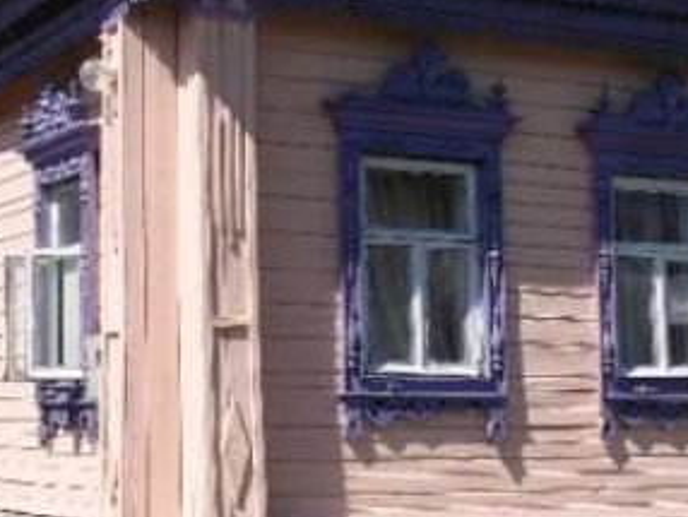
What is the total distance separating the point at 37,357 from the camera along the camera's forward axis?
1053 cm

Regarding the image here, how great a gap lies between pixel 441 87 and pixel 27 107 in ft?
8.95

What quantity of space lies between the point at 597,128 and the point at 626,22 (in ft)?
2.19

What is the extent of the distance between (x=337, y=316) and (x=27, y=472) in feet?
8.54

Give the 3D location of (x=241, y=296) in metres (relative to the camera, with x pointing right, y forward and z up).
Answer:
(-0.52, 8.81, -0.19)

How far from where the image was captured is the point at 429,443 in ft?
31.2

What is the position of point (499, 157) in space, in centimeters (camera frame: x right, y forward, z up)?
(90, 993, 58)

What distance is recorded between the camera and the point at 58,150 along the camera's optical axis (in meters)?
10.3

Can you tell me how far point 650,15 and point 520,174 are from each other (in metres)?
1.33

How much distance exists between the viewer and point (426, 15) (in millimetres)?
9654

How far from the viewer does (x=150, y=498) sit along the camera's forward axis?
341 inches

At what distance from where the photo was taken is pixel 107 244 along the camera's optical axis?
9.23 m

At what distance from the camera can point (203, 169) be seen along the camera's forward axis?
8.79 metres

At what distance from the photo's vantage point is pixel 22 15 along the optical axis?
10.3 meters

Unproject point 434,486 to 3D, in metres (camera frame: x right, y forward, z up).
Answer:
(0.49, 9.48, -1.25)

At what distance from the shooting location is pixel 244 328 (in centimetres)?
879

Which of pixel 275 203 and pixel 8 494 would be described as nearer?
pixel 275 203

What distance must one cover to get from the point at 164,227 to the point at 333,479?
1621 mm

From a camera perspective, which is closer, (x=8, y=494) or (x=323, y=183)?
(x=323, y=183)

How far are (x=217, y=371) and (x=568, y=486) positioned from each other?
2.42 meters
